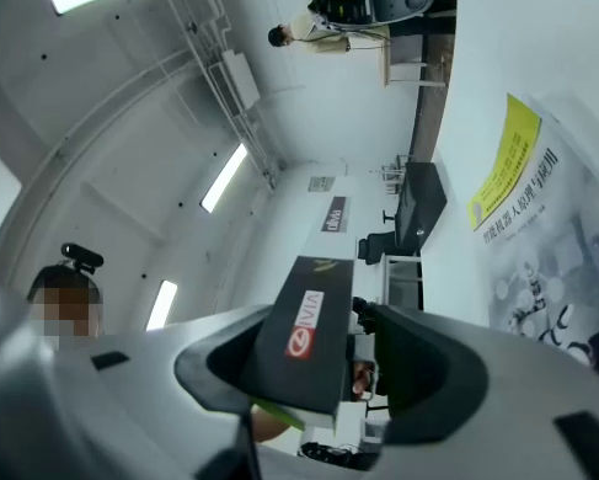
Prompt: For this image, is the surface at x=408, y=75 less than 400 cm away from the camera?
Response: Yes

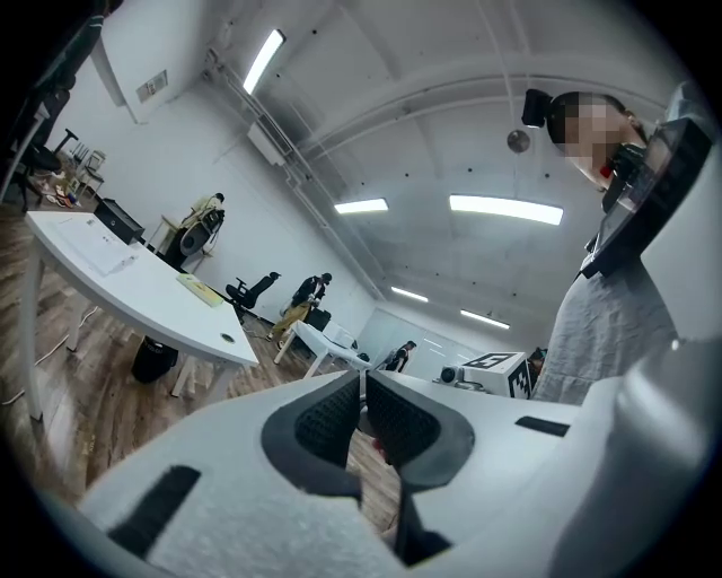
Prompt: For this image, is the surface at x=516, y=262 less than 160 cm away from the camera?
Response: No

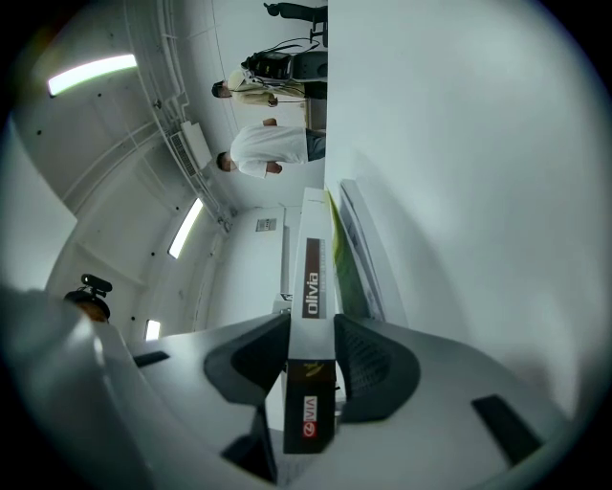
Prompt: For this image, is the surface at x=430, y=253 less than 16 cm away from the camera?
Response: Yes

